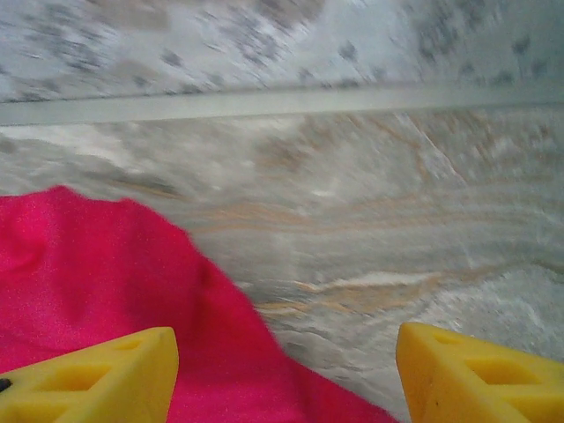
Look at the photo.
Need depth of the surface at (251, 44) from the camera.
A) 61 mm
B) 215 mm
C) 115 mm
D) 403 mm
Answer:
B)
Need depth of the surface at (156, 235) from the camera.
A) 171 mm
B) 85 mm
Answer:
A)
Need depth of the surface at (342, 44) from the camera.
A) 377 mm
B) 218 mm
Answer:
B)
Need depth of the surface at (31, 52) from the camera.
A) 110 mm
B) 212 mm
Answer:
B)
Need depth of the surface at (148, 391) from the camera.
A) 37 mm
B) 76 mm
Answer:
B)
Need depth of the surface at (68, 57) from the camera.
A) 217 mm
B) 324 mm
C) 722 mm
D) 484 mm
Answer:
A)
